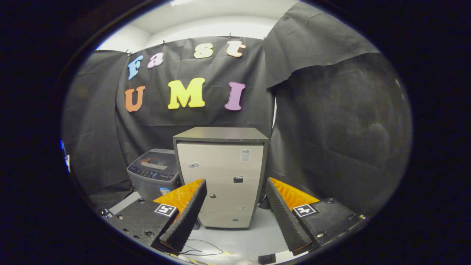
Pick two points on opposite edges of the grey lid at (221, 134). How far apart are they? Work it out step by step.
True span ≈ 40.2 cm
Edges: (179, 133), (264, 135)
Apparent span = √((264 − 179)² + (135 − 133)²) = 85 px
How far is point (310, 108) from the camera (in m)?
0.580
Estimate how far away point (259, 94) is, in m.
0.994
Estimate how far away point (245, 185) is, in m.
0.527
